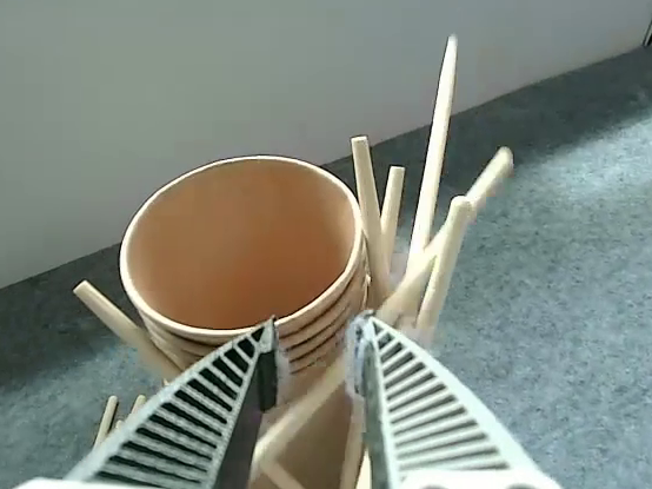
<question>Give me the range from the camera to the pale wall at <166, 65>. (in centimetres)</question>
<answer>Maybe 37.8 cm.</answer>
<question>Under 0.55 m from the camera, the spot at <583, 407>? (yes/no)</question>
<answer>Yes.</answer>
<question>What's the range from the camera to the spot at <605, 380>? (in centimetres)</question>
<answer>32.0 cm from the camera.</answer>
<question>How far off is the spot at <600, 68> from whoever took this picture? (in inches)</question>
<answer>Close to 22.7 in.</answer>
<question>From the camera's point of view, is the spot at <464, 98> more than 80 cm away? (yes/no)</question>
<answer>No.</answer>
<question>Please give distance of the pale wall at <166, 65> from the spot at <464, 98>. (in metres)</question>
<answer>roughly 0.296 m</answer>
